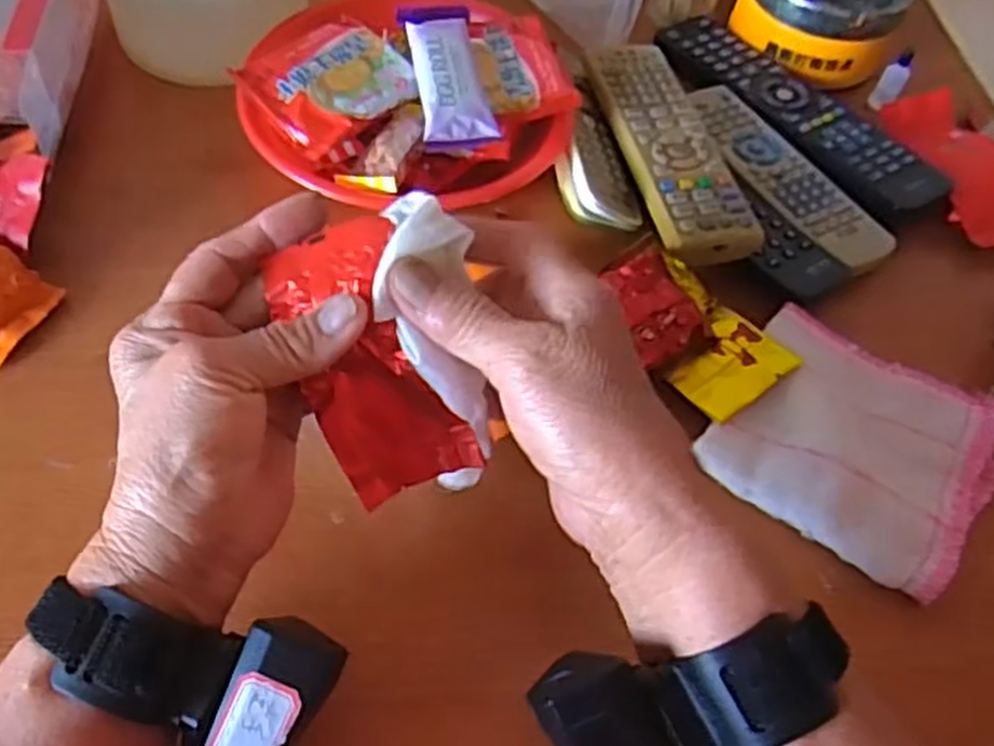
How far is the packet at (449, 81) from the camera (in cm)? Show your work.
Edges: (437, 7), (465, 152)
Physical span ≈ 8.2 cm
Span in the image = √((465 − 437)² + (152 − 7)²) = 148 px
Focal length ≈ 850 px
Depth = focal length × physical span / span in the image = 850 × 8.2 / 148 = 47.1 cm
